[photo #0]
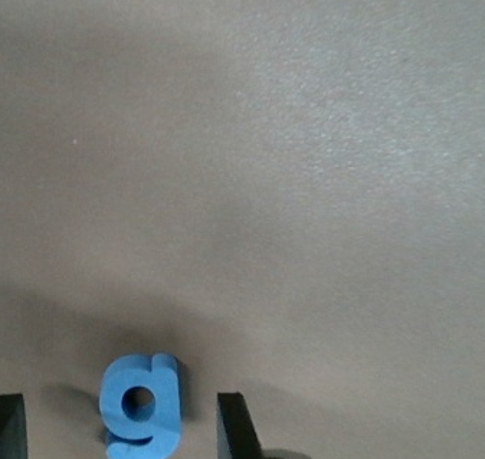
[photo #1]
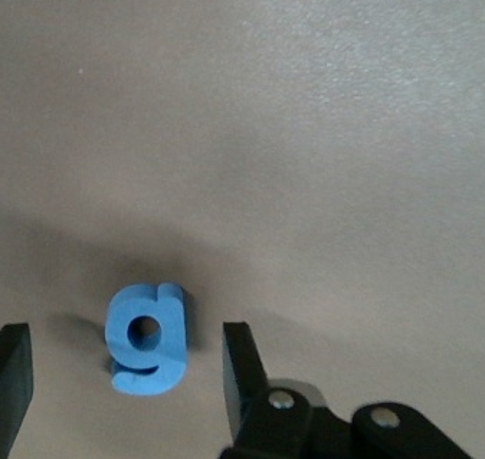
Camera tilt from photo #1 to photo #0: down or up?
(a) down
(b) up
b

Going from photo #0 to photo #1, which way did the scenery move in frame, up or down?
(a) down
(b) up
b

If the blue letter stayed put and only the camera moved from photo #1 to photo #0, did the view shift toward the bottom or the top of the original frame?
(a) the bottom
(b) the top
b

